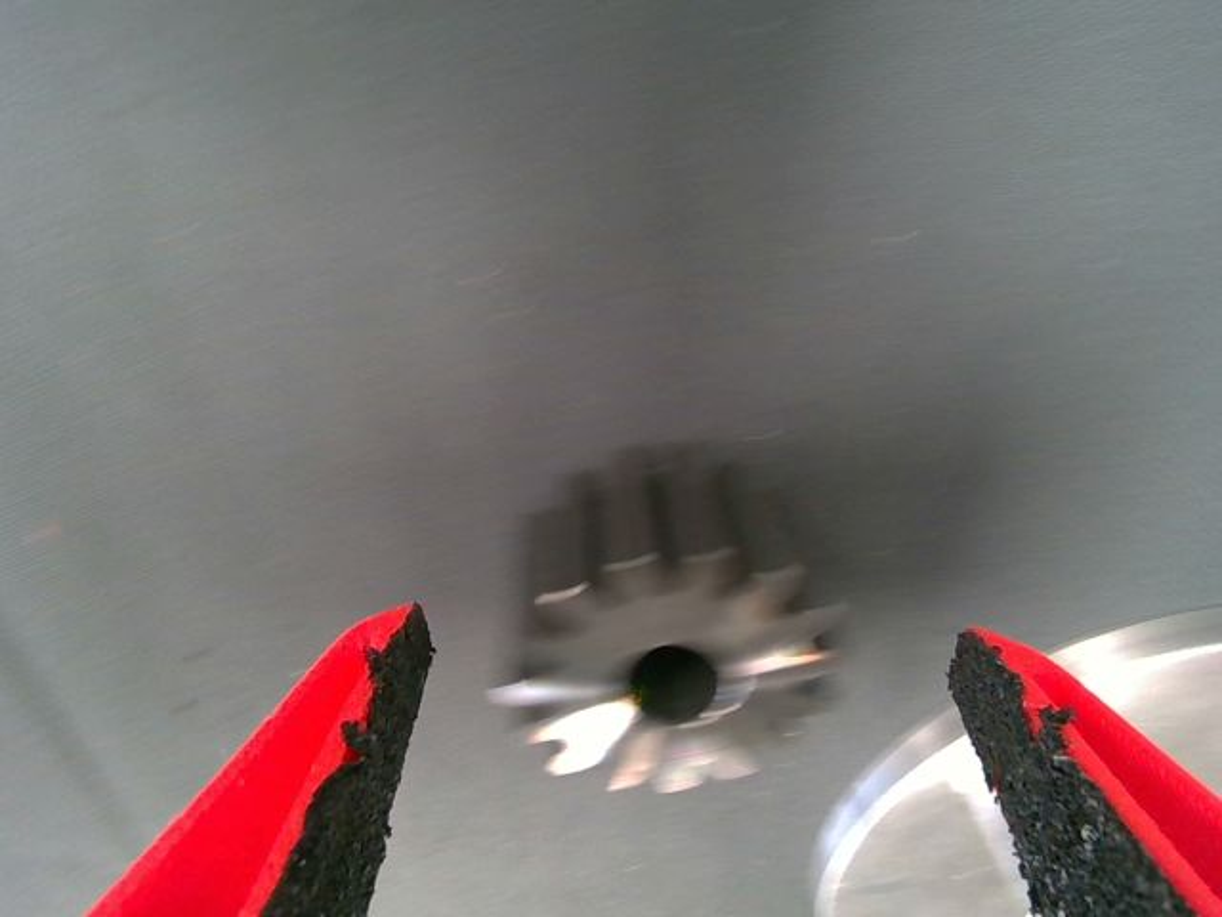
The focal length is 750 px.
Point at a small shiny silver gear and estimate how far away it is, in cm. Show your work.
Location: (673, 648)
Edge pixels: (634, 785), (712, 464)
Apparent size = sqrt((712 - 634)^2 + (785 - 464)^2) = 330 px
Real size ≈ 4.5 cm
Depth = focal length * real size / apparent size = 750 * 4.5 / 330 = 10.2 cm
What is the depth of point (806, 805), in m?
0.145
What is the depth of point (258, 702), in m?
0.121
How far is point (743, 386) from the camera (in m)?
0.096
